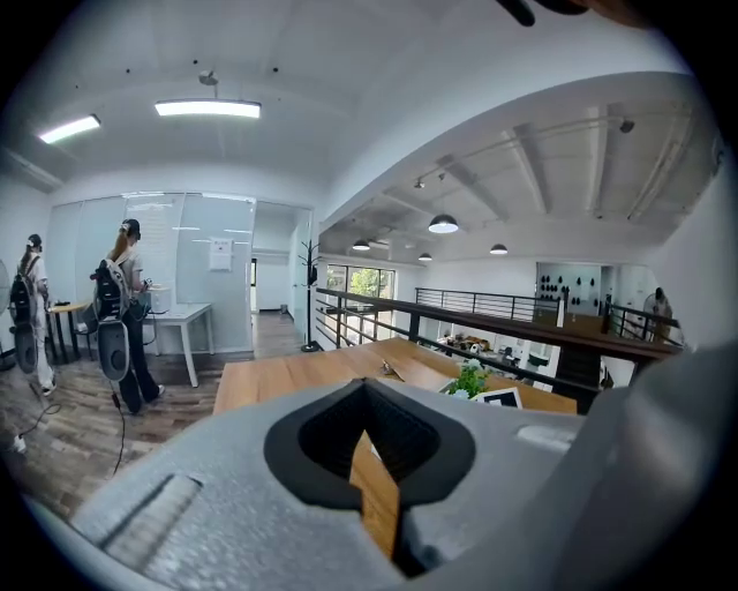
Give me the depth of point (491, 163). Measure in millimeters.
About 2610 mm

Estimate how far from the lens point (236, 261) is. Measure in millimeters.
About 2250 mm

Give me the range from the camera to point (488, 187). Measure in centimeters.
About 340.8 cm

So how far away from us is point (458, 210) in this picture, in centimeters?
About 472.8 cm

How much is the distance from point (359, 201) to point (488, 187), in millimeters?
About 3713 mm

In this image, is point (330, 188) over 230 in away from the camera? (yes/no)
No

